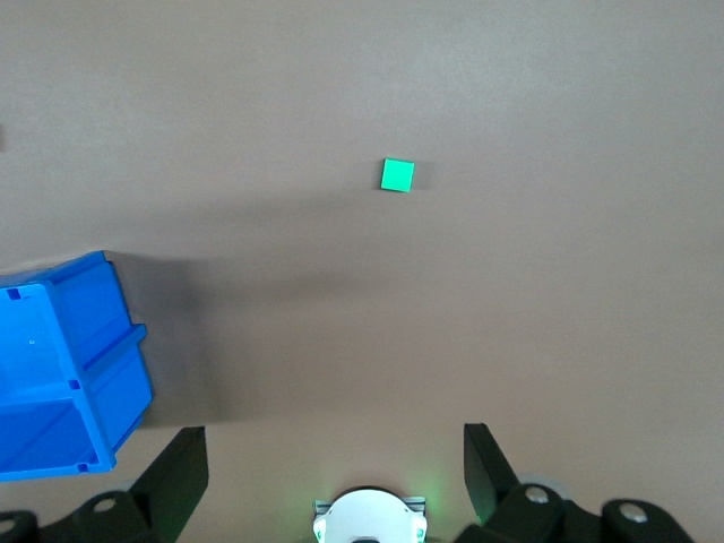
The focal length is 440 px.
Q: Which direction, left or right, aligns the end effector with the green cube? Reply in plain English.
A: To line up with the green cube, the gripper must shift right.
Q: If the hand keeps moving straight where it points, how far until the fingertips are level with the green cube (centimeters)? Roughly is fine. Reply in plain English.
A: In the gripper's forward direction, the gap from the tips to the green cube measures 38 centimetres.
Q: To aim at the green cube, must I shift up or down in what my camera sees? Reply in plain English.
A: To aim directly at the green cube, the end effector must shift, in its own camera frame, up.
